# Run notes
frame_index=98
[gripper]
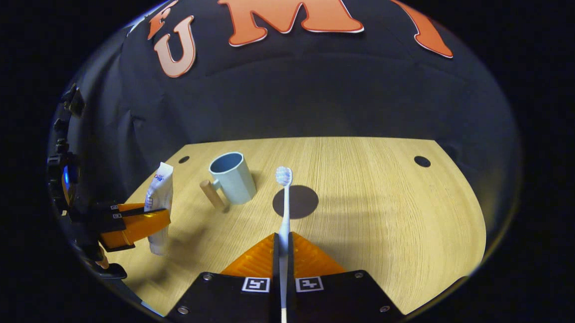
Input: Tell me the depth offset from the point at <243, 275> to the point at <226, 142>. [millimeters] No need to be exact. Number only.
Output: 564
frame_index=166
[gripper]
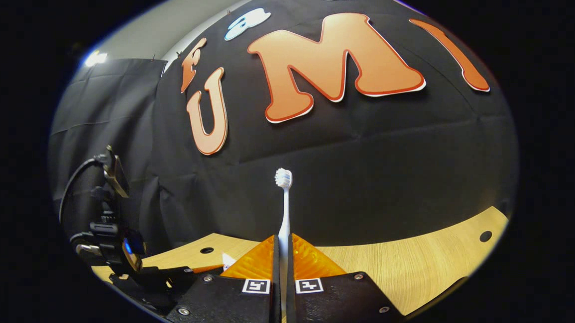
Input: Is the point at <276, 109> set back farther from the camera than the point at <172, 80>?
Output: no
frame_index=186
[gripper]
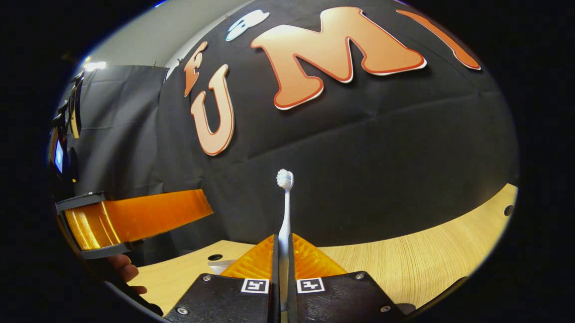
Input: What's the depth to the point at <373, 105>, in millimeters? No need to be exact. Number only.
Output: 274
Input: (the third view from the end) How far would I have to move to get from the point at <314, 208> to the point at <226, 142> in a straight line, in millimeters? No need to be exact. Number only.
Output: 495
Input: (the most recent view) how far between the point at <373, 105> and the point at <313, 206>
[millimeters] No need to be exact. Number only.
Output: 288
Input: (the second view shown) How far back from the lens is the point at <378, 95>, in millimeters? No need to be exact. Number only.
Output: 264
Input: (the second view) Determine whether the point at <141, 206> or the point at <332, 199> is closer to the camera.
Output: point at <332, 199>
